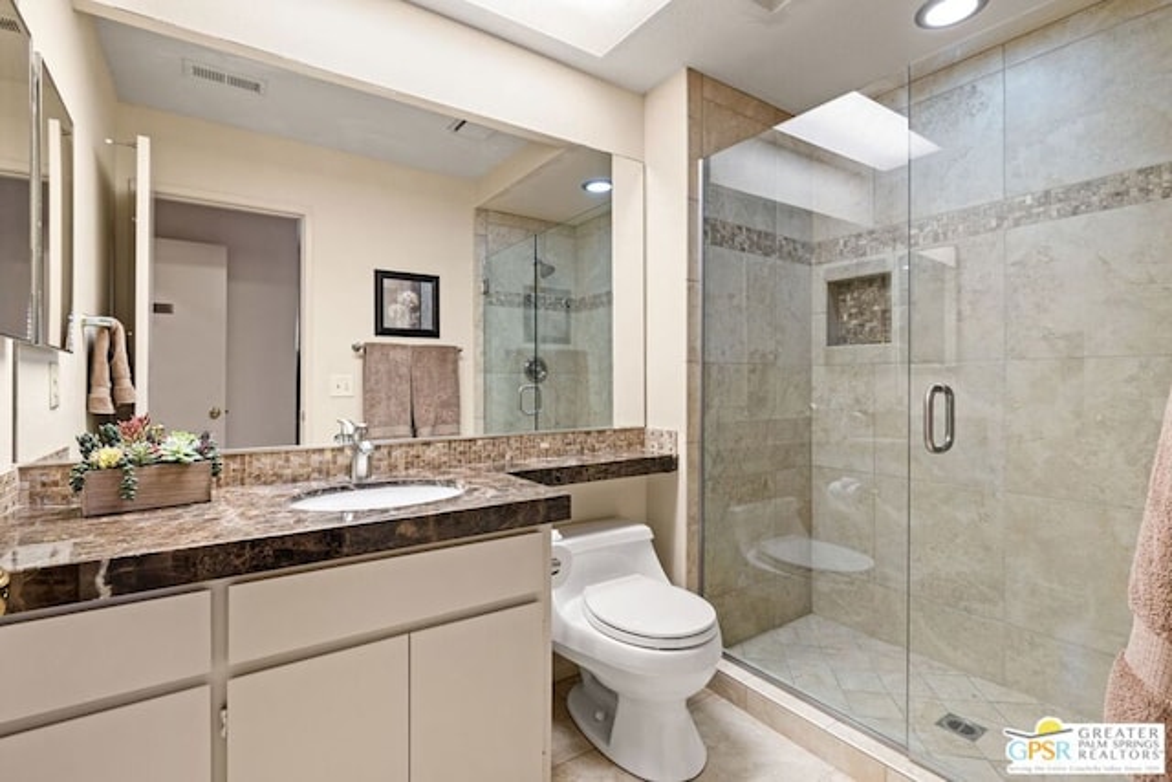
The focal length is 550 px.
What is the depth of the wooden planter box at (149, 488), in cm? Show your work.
Edge pixels: (78, 495), (214, 479)
Real size ≈ 29.5 cm
Apparent size = √((214 − 78)² + (495 − 479)²) = 137 px
Depth = focal length × real size ÷ apparent size = 550 × 29.5 ÷ 137 = 118.4 cm
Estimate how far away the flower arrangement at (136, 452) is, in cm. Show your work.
Edge pixels: (70, 484), (216, 443)
Real size ≈ 33.9 cm
Apparent size = √((216 − 70)² + (484 − 443)²) = 152 px
Depth = focal length × real size ÷ apparent size = 550 × 33.9 ÷ 152 = 122.7 cm
